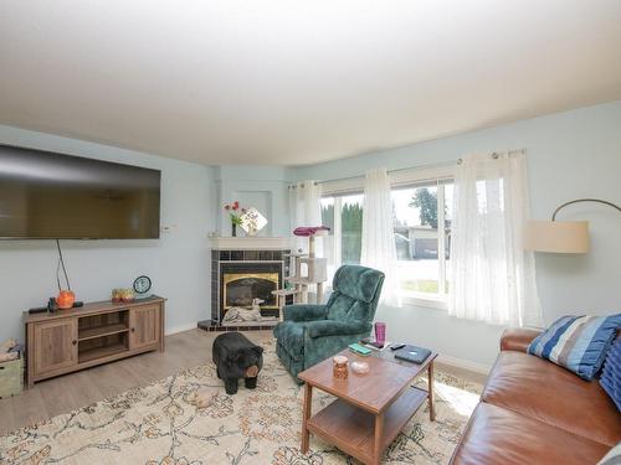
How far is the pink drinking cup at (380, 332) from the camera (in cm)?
231.2
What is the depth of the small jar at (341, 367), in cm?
184.0
